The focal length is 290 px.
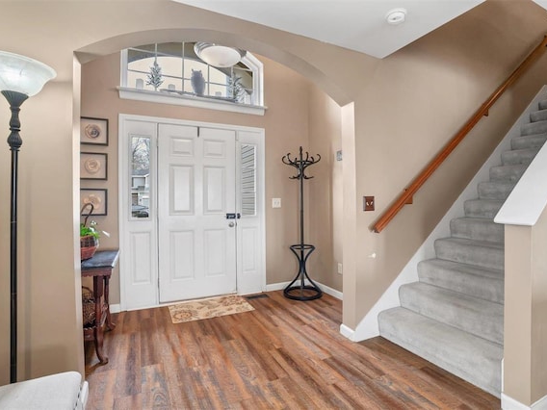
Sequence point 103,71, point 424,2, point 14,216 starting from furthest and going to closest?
point 103,71, point 424,2, point 14,216

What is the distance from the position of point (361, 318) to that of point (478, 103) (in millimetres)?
2656

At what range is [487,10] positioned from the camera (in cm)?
340

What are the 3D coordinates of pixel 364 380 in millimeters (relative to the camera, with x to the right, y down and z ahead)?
(604, 1166, 1946)

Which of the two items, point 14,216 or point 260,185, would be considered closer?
point 14,216

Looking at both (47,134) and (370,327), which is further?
(370,327)

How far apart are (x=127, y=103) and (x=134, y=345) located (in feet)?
8.10

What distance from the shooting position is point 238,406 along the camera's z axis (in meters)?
1.71

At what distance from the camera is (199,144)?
11.7ft

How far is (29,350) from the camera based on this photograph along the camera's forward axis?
5.05ft

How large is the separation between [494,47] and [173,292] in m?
4.71

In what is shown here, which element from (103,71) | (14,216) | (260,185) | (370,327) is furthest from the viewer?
(260,185)

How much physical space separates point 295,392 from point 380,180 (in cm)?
180

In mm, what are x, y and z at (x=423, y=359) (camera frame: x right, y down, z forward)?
(1113, 1149, 2180)

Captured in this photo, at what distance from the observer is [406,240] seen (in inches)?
109

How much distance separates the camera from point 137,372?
6.77 ft

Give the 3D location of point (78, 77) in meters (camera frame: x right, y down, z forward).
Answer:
(-1.17, -0.76, 1.75)

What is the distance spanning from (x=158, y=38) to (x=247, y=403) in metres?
2.36

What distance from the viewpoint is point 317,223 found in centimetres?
402

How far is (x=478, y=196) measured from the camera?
3183 mm

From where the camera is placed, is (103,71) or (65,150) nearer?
(65,150)

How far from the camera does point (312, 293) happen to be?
151 inches

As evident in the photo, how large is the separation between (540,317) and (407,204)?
52.5 inches
